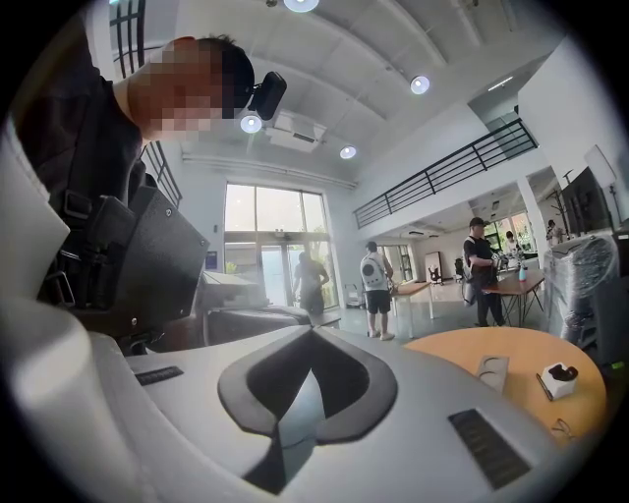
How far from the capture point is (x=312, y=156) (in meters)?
6.215

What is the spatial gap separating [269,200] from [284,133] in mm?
2564

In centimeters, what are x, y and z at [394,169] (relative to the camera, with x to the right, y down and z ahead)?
(324.3, -319.8, 518.5)

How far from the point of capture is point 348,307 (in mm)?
5846

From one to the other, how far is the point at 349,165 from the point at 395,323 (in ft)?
23.645

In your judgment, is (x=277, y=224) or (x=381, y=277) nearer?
(x=381, y=277)

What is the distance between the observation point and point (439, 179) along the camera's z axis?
373.8 centimetres

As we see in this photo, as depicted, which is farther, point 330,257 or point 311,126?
point 330,257

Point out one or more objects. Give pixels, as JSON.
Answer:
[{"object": "box", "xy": [491, 370]}]

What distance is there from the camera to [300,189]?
21.000ft

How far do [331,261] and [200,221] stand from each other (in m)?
5.129

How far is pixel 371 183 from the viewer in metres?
6.268

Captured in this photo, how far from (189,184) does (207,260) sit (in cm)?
266.5

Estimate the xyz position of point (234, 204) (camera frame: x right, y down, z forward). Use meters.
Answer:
(-2.885, -1.558, 4.844)

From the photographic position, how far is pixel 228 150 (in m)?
4.462

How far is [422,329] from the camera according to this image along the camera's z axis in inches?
103.30

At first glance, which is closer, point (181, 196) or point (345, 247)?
point (181, 196)

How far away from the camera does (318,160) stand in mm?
6482
